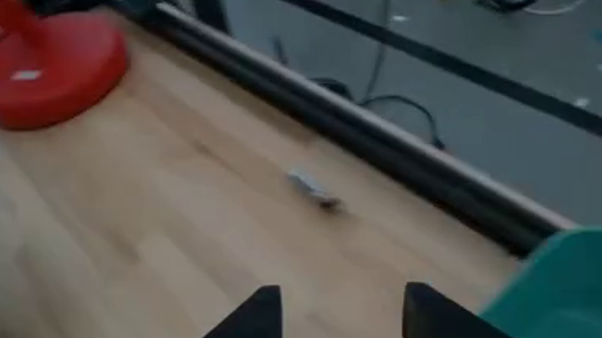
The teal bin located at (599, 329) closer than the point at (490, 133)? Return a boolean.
True
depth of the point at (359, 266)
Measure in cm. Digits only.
31.2
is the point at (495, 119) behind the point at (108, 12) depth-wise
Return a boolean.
True
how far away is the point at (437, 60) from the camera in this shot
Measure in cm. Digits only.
175.6
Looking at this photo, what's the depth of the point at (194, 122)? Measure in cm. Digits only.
42.7
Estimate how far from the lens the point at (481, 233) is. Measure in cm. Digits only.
31.3
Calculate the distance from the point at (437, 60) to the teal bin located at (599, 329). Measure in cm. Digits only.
158.5
